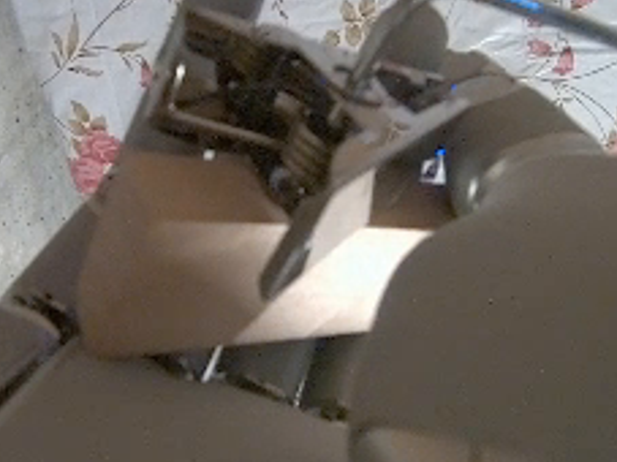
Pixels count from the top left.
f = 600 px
distance from camera to the spot at pixel <120, 112>: 27.0 in
the spot at pixel <88, 31> range from camera: 24.9 in
farther one between the spot at pixel <17, 153> and the spot at pixel <602, 107>: The spot at pixel <17, 153>
3D distance between the spot at pixel <93, 101> and the spot at pixel <17, 153>: 8.9 in
distance the spot at pixel <118, 55> to the spot at pixel <17, 210>: 12.5 in
the spot at pixel <17, 210> z-depth: 32.9 in
